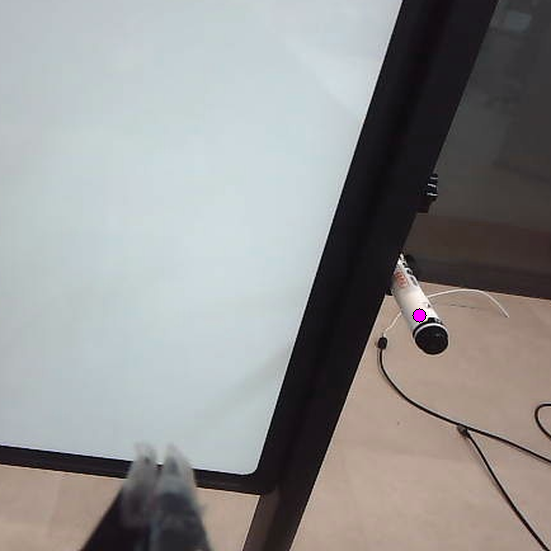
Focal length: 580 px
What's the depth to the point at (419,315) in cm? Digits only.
29.2
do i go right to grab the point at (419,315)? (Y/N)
Y.
